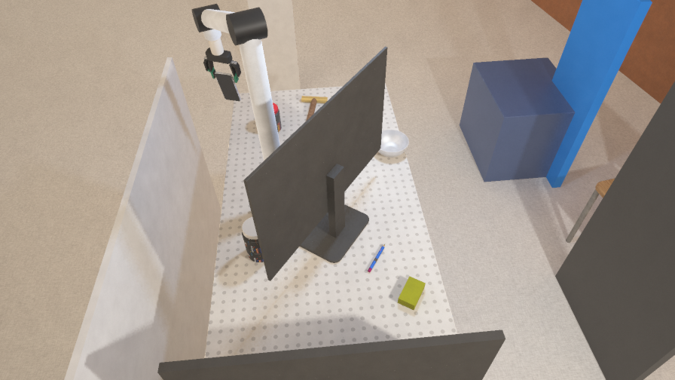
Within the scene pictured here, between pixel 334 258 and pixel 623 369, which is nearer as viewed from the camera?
pixel 334 258

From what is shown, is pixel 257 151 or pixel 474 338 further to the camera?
pixel 257 151

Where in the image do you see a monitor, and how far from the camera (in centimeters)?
(319, 174), 120.9 centimeters

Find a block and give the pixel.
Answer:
(411, 292)

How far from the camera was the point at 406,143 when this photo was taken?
1.701 m

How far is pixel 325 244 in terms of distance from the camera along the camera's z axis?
4.656 ft

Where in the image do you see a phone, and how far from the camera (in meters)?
(227, 86), 1.743 meters

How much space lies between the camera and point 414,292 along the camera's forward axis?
1278 mm

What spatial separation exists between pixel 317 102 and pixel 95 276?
1604 millimetres

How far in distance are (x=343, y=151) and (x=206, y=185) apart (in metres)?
1.194

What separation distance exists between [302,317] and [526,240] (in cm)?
178.1

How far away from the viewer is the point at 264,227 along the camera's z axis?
3.489ft

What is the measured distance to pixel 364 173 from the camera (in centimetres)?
164.6

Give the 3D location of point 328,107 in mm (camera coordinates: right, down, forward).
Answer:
(-21, -204, 1110)

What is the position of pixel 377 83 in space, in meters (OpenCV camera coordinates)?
(0.115, -0.311, 1.312)

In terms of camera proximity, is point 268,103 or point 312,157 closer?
point 312,157

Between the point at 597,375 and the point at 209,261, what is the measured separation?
189.6 centimetres

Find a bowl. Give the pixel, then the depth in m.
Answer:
(393,143), 1.744 m

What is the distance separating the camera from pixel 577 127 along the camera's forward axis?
2.533 m

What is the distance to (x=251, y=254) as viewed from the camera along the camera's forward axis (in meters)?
1.361

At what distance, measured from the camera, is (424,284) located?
1.296 meters
